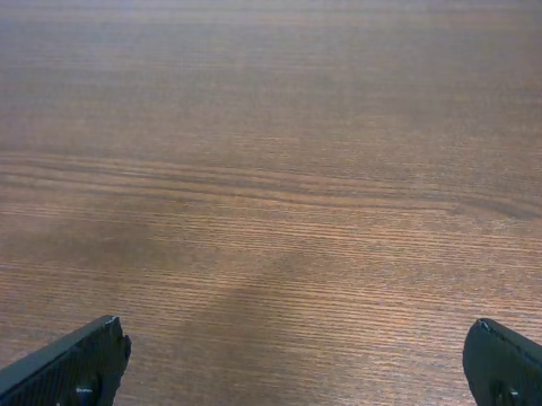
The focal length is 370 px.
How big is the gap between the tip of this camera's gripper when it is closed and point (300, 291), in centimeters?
13.2

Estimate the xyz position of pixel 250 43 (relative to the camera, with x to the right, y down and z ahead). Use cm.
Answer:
(-2.3, -18.0, 41.4)

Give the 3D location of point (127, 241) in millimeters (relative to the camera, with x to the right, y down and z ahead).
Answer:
(-98, 27, 257)

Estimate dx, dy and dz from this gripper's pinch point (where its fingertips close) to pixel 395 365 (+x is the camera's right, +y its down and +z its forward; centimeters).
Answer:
(6.1, 5.3, 9.8)

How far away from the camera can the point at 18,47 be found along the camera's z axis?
0.438m

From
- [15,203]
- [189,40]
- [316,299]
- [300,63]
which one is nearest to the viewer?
[316,299]

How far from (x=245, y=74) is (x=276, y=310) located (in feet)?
0.822

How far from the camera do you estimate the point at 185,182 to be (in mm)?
288

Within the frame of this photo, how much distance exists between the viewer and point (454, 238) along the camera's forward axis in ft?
0.781

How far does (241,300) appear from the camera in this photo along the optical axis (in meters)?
0.224

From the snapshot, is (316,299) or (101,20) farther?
(101,20)

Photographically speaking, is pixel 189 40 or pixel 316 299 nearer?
pixel 316 299

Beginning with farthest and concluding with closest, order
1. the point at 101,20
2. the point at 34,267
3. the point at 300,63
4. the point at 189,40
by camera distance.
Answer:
the point at 101,20, the point at 189,40, the point at 300,63, the point at 34,267

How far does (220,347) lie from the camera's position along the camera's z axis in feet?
0.680

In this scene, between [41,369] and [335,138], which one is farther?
[335,138]

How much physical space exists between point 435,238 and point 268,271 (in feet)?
0.373

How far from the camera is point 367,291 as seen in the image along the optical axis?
0.221m

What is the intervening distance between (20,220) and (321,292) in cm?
22.2

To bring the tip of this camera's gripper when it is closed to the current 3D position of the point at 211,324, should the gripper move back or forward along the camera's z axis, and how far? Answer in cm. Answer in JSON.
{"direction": "forward", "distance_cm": 12.2}

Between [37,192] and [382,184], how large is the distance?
0.867ft

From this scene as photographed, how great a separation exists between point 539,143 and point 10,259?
0.407m

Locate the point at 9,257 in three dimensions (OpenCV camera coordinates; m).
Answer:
(-0.175, 0.037, 0.256)

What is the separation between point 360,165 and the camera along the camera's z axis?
0.937 feet

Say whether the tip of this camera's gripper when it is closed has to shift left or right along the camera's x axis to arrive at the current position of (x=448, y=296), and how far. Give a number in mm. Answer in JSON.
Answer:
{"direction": "right", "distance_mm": 102}

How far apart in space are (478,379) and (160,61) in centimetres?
40.7

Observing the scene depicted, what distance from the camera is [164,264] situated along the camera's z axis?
24.4cm

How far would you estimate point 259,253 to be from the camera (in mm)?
243
